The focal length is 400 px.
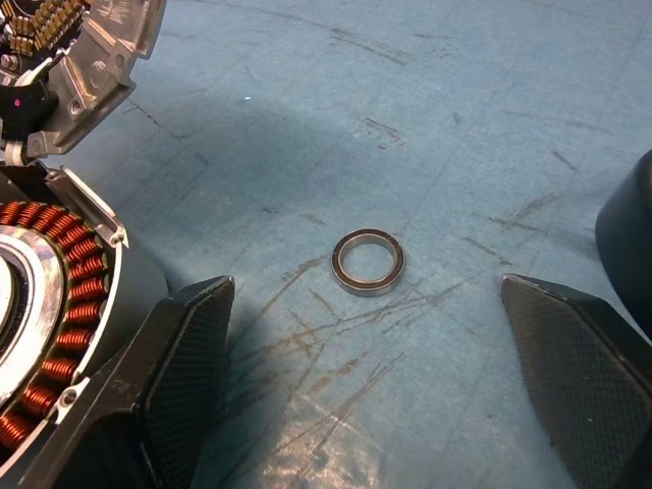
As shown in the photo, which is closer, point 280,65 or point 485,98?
point 485,98

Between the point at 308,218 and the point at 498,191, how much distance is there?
5.9cm

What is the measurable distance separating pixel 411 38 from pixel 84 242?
0.157 meters

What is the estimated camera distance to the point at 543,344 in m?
0.080

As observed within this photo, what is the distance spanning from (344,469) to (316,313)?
3.7cm

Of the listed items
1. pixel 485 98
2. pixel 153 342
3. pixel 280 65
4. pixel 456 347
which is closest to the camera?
pixel 153 342

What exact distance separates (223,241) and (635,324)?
11.1 cm

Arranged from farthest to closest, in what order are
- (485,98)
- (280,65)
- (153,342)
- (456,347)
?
(280,65), (485,98), (456,347), (153,342)

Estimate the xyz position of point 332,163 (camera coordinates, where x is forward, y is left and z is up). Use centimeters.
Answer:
(13.7, -0.4, 2.9)

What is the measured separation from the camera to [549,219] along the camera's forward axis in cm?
11.4

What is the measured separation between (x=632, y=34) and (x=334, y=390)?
18.3cm

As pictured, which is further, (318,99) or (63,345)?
(318,99)

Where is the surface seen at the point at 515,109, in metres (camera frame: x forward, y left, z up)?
(0.142, -0.070, 0.050)

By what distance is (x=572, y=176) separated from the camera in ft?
0.400

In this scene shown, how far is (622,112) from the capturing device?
135 mm

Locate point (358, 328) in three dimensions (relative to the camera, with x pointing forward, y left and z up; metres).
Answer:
(0.103, -0.010, -0.021)

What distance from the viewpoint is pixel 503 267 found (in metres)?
0.108

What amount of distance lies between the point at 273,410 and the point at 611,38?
190 mm

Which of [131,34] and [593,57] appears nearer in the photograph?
[131,34]

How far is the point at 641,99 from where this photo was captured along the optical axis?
0.451 feet

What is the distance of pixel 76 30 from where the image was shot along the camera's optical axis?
0.318ft

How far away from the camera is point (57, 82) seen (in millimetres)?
98

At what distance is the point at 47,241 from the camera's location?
3.83 inches
